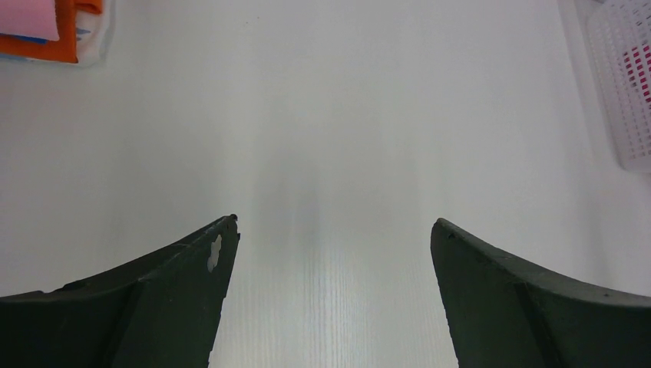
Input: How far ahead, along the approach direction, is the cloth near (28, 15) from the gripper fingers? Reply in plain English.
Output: 10 centimeters ahead.
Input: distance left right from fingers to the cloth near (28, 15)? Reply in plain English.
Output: About 17 centimeters to the left, I think.
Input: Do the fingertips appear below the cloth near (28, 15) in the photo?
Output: Yes.
